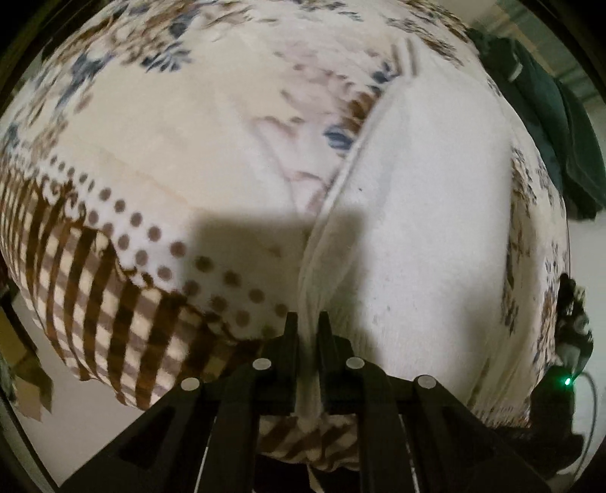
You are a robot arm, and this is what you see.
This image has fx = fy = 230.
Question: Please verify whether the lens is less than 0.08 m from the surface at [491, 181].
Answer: No

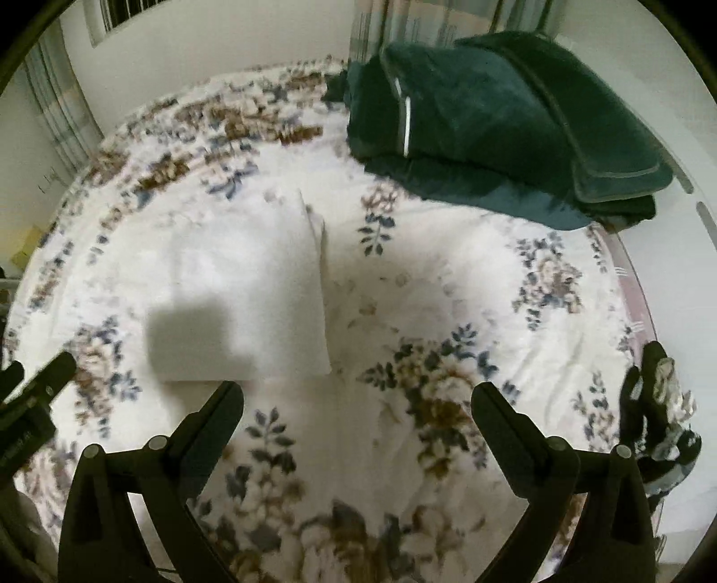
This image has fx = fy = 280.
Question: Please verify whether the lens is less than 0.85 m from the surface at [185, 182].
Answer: Yes

